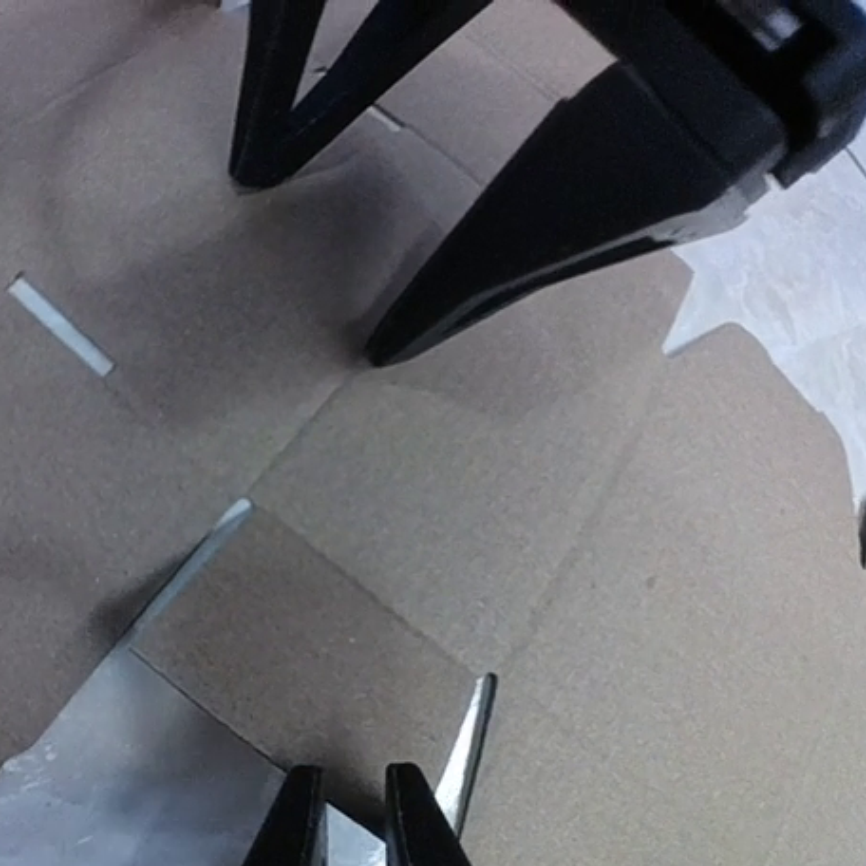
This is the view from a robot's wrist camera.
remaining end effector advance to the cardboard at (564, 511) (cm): 6.3
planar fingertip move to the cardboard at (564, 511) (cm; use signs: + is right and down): [4.9, -1.2]
